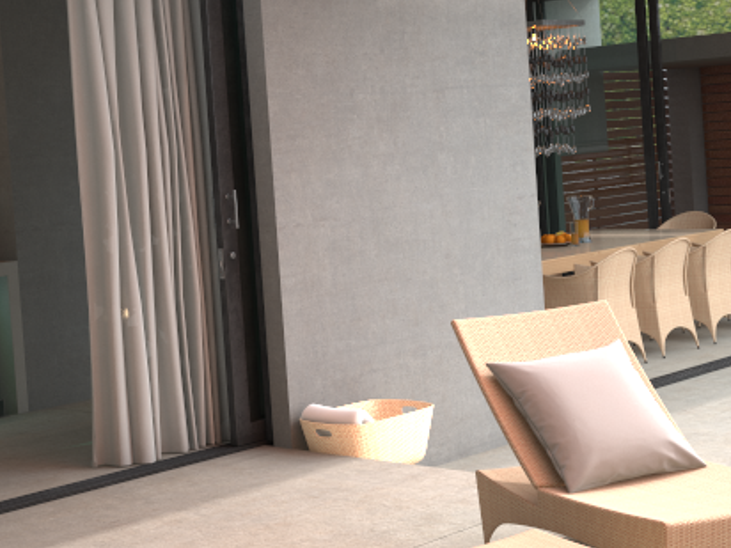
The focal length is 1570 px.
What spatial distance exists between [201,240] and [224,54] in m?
0.94

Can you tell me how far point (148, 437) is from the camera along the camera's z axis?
748 centimetres

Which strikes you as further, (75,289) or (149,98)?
(75,289)

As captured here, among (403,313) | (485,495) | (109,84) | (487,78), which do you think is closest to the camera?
(485,495)

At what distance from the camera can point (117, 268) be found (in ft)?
24.3

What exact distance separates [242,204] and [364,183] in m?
0.72

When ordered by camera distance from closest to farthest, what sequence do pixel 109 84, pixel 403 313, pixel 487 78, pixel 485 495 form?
pixel 485 495
pixel 109 84
pixel 403 313
pixel 487 78

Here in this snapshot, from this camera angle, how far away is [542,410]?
18.1 ft

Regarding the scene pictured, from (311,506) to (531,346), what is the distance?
130 cm

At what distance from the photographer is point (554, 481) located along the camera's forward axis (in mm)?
5466

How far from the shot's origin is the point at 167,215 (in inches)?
300

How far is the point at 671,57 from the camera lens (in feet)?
56.1

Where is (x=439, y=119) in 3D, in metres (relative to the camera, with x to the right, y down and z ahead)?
(0.40, -0.85, 8.63)

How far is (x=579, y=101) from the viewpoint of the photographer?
17.1 metres

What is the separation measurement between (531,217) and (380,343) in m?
1.50

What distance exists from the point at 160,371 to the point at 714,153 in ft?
45.5

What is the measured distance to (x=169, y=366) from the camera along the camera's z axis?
7650 millimetres

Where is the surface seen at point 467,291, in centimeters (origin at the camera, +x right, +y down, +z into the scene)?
(56, 9, 883)

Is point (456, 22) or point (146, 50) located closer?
point (146, 50)

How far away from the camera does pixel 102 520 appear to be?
650 cm

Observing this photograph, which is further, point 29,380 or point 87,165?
point 29,380

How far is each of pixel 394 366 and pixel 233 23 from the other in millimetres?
2005

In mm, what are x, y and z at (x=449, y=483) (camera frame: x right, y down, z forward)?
(354, 895, 6863)
